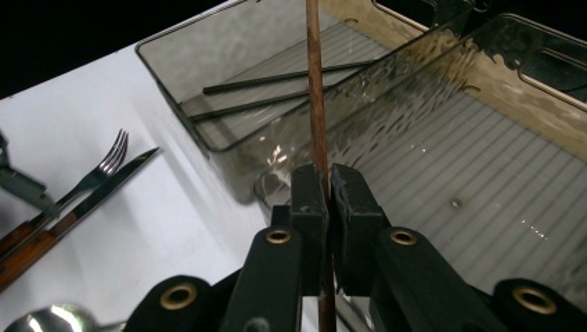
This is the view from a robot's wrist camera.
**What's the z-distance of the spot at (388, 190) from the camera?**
Maybe 24.6 centimeters.

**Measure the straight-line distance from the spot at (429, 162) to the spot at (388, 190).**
4.7 centimeters or so.

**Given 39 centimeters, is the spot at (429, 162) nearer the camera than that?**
Yep.

